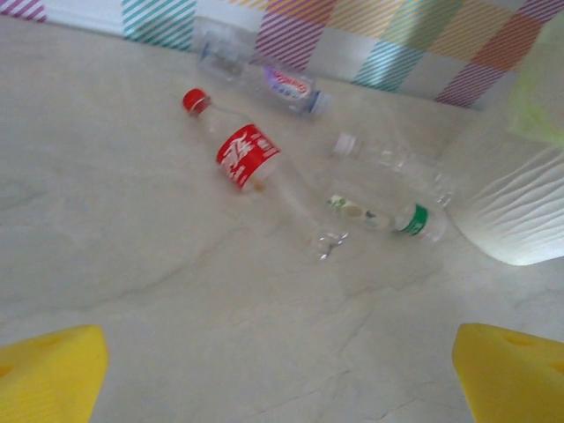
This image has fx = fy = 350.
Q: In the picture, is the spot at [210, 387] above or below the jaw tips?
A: In the picture, the spot at [210, 387] is below the jaw tips.
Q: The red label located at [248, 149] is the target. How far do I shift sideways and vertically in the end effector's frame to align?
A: Move 3.0 centimetres to the left and 2.8 centimetres down.
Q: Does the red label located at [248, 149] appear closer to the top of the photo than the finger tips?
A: Yes.
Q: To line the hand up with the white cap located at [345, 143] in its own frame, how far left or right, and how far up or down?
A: The alignment correction needed for the white cap located at [345, 143] in the end effector's frame is 8.9 centimetres to the right and 4.3 centimetres down.
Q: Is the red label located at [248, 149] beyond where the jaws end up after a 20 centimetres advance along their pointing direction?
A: Yes.
